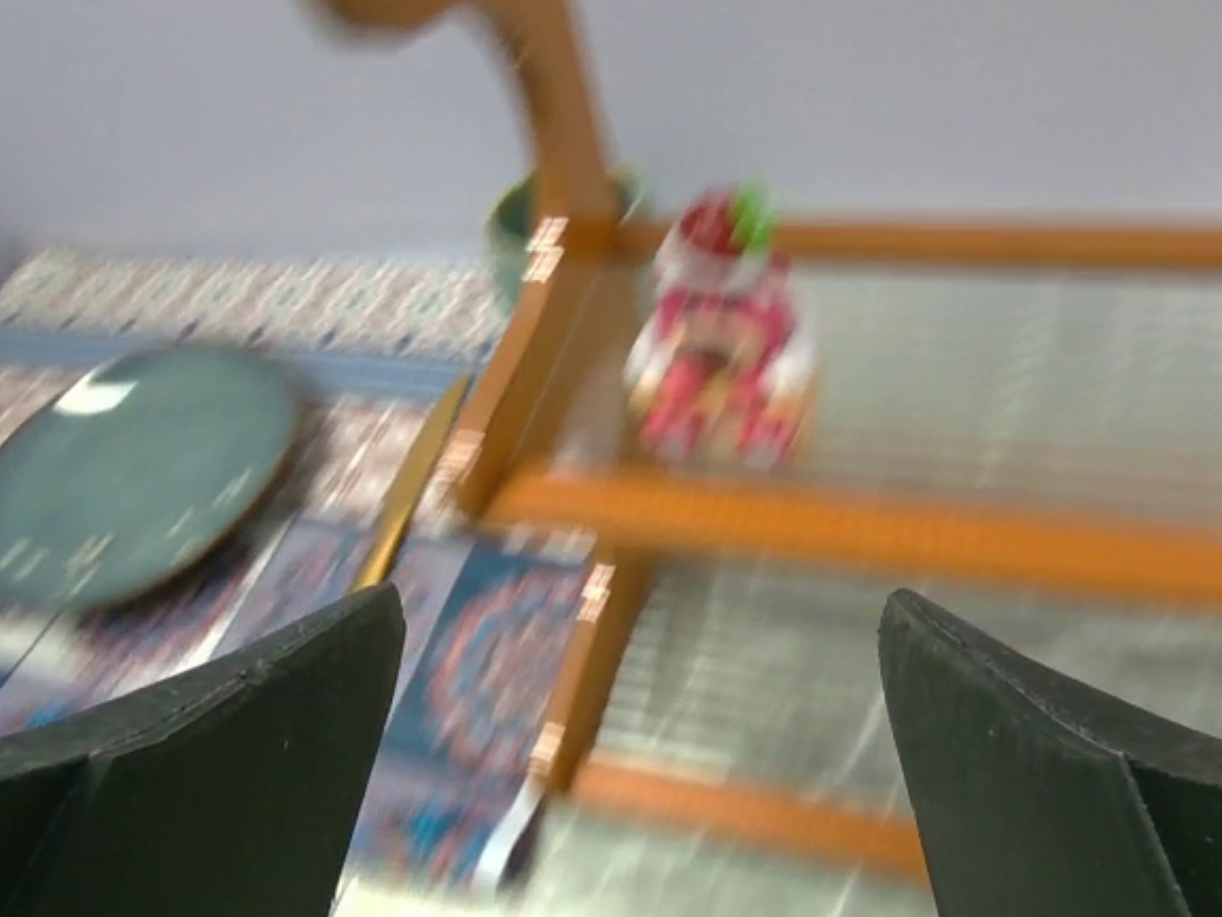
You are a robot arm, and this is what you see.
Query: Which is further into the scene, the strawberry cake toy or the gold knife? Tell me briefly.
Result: The more distant is the gold knife.
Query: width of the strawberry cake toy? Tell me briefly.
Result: The strawberry cake toy: about 0.045 metres.
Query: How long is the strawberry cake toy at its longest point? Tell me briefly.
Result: Estimated 0.077 metres.
